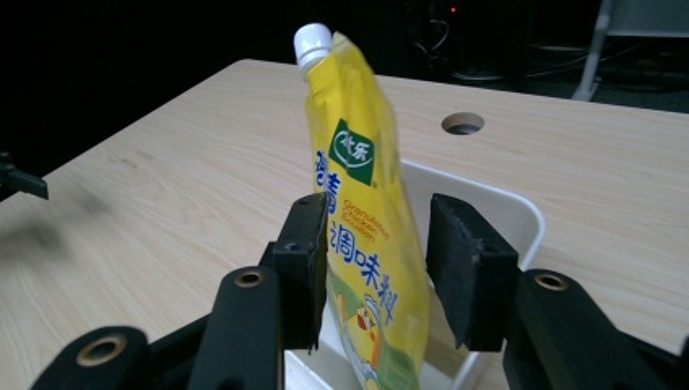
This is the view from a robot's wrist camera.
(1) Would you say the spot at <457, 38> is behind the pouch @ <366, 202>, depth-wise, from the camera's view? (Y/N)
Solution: Y
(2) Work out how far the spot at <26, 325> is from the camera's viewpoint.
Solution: I'd say 345 mm.
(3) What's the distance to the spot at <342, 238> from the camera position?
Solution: It's 161 mm away.
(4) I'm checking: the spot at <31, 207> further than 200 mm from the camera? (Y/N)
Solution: Y
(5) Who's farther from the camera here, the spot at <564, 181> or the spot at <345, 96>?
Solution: Probably the spot at <564, 181>.
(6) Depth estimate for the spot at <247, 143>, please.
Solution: 500 mm from the camera.
